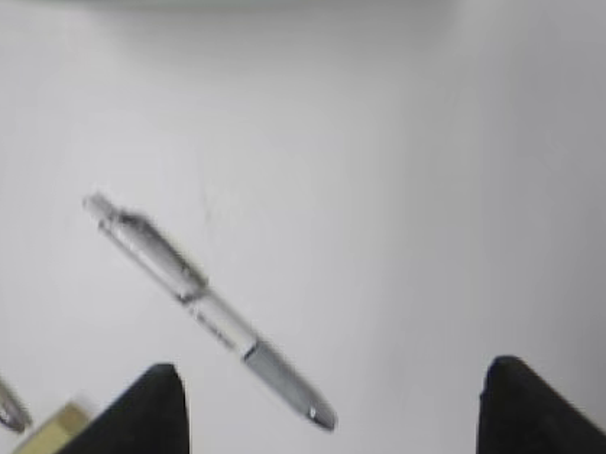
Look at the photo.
1. How far is the grey pen at (135, 234) laterally from where the fingertips are?
3.1 inches left
2. Please estimate how far the grey pen at (135, 234) lies ahead of the gripper tips along its pointing axis.
6.8 inches
